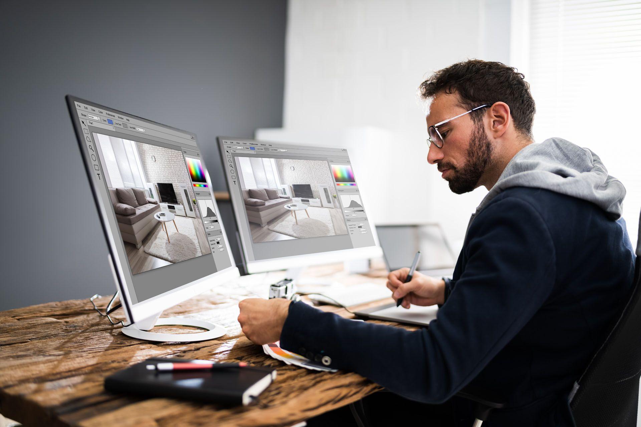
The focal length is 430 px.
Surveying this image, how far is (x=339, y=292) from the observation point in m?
1.43

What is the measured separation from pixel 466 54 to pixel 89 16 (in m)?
1.74

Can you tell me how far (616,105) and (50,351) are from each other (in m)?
2.10

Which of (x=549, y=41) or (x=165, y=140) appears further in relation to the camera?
(x=549, y=41)

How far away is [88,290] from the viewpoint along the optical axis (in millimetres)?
1892

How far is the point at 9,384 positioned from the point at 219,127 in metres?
1.90

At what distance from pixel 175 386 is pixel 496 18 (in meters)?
2.15

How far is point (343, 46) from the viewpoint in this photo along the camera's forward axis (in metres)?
2.54

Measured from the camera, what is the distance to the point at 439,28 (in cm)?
224

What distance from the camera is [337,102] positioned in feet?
8.46

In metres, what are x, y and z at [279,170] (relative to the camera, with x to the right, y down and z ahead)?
(-0.13, -0.14, 1.40)

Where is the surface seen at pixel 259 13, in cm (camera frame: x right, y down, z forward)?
(-37, -121, 262)

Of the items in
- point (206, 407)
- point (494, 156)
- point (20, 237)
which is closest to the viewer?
point (206, 407)

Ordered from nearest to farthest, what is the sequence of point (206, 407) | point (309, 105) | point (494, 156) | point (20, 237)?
point (206, 407) → point (494, 156) → point (20, 237) → point (309, 105)

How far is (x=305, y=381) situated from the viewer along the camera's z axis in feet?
2.48

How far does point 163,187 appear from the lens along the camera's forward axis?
1020mm

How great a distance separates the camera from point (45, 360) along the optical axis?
81 centimetres

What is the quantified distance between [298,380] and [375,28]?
2.16 meters

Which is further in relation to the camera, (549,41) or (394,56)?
(394,56)

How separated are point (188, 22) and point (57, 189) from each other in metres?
1.09

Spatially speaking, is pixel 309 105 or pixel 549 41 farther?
pixel 309 105

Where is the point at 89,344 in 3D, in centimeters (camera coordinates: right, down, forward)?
(-49, 28, 92)

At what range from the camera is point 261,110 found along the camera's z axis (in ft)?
8.77
